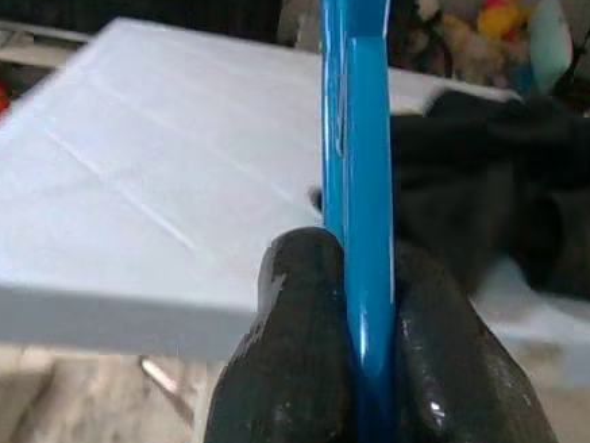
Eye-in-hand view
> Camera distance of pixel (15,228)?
Close to 31.6 cm.
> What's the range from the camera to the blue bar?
I'd estimate 8.0 cm.
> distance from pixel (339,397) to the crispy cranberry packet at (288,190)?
This photo doesn't show any crispy cranberry packet.
